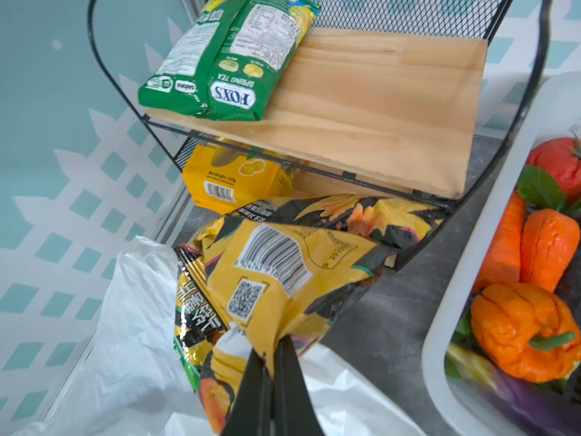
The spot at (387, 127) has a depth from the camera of 194 mm.
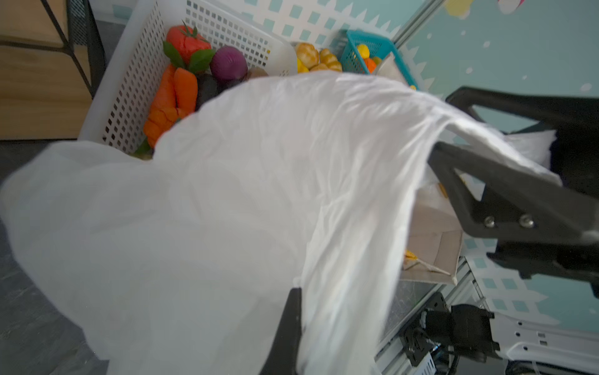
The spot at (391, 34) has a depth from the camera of 740 mm.
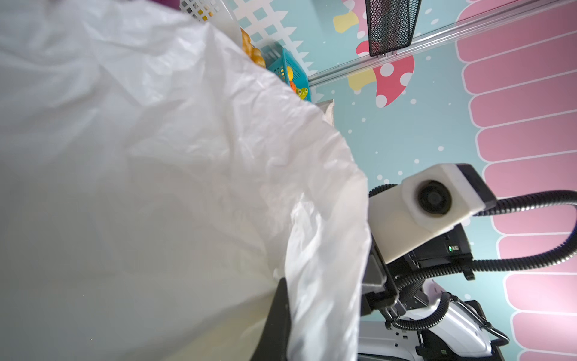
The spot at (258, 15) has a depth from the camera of 535 mm.
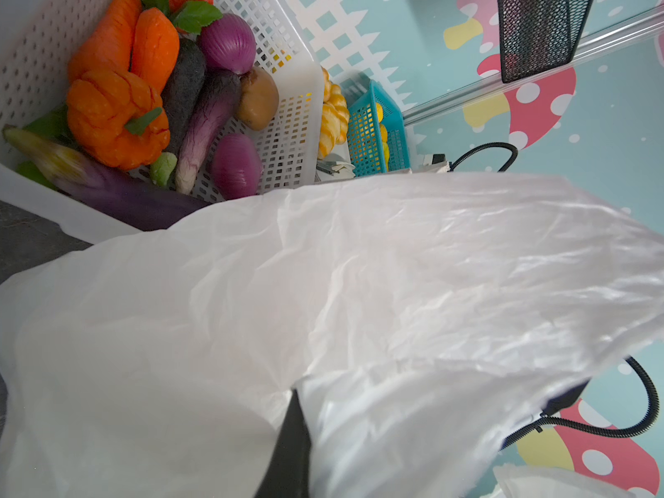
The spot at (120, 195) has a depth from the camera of 204 mm.
